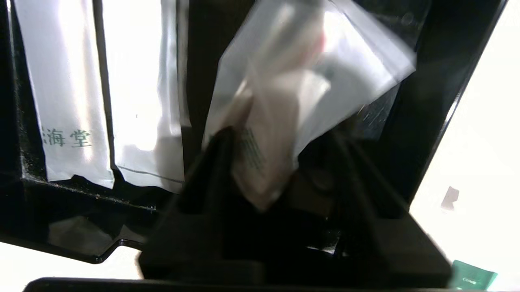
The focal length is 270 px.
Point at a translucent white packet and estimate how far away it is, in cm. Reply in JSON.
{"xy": [57, 20], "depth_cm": 11.7}
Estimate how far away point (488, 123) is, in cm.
14.1
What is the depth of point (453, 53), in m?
0.099
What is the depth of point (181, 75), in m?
0.128
